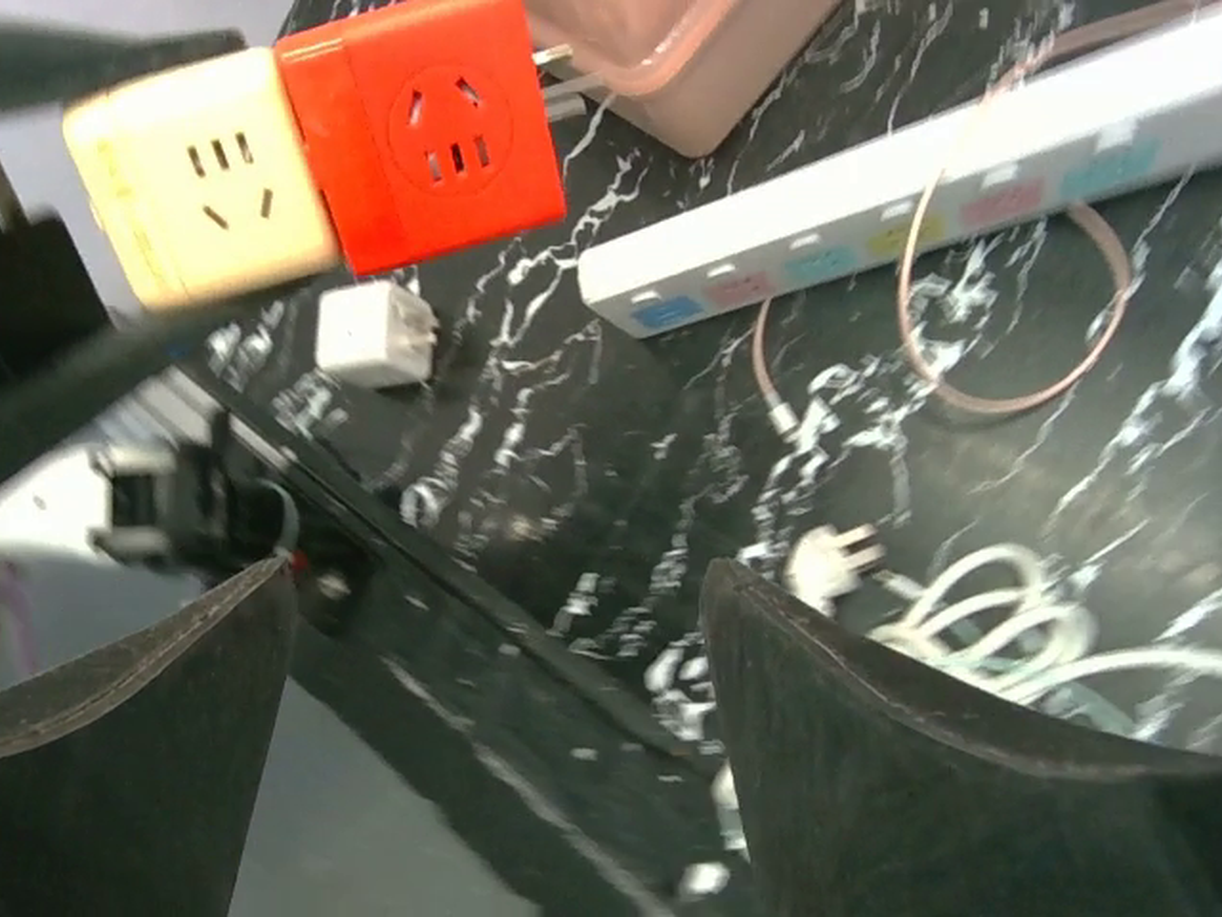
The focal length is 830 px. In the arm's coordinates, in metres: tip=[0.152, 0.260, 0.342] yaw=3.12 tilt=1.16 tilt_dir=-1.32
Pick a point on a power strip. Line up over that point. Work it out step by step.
Power strip: pixel (1161, 109)
Where the gripper would land: (836, 613)
Error right in the image ≈ 0.152 m
Error up in the image ≈ 0.187 m
Image right, in the arm's axes = (cos(yaw), sin(yaw)) = (cos(3.12), sin(3.12)) = (-1.000, 0.022)
Image up, in the arm's axes = (-sin(yaw), cos(yaw)) = (-0.022, -1.000)
Move = error right * image right + error up * image up = 0.152 * (-1.000, 0.022) + 0.187 * (-0.022, -1.000) = (-0.156, -0.184) m
New position = tip + move = (0.152, 0.260) + (-0.156, -0.184) = (-0.004, 0.076) m
Length of the move = sqrt((-0.156)^2 + (-0.184)^2) = 0.241 m
Already lined up (within 0.02 m)? 0.241 >= 0.02, so no
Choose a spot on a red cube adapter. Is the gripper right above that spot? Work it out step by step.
Red cube adapter: pixel (413, 77)
Where the gripper would land: (836, 613)
Error right in the image ≈ -0.029 m
Error up in the image ≈ 0.118 m
Image right, in the arm's axes = (cos(yaw), sin(yaw)) = (cos(3.12), sin(3.12)) = (-1.000, 0.022)
Image up, in the arm's axes = (-sin(yaw), cos(yaw)) = (-0.022, -1.000)
Move = error right * image right + error up * image up = -0.029 * (-1.000, 0.022) + 0.118 * (-0.022, -1.000) = (0.026, -0.119) m
New position = tip + move = (0.152, 0.260) + (0.026, -0.119) = (0.178, 0.141) m
Length of the move = sqrt(0.026^2 + (-0.119)^2) = 0.122 m
Lined up (within 0.02 m)? 0.122 >= 0.02, so no
